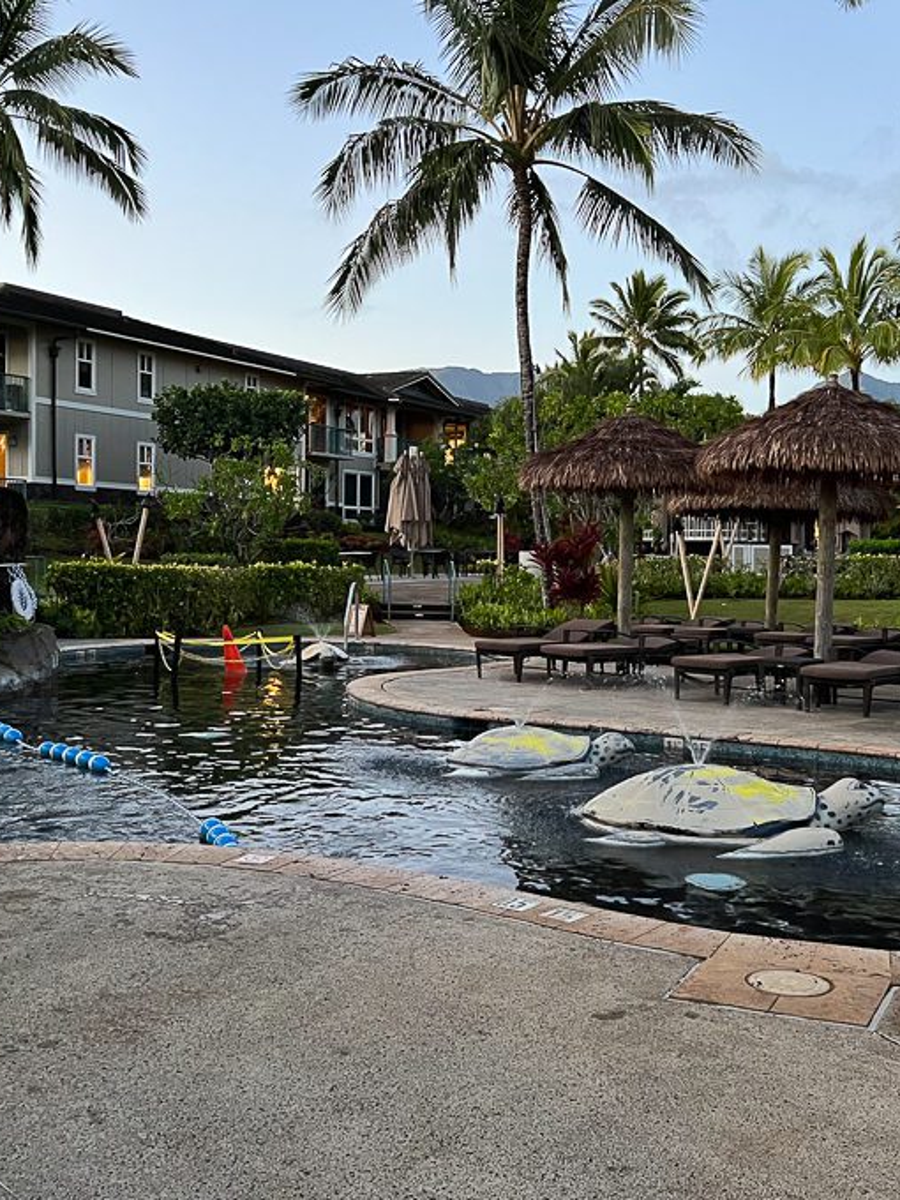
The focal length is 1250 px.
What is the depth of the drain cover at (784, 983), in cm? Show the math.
Edges: (746, 981), (832, 985)
Actual size: about 29.7 cm
Apparent size = sqrt((832 - 746)^2 + (985 - 981)^2) = 86 px
Distance from the camera = focal length * actual size / apparent size = 1250 * 29.7 / 86 = 431.7 cm
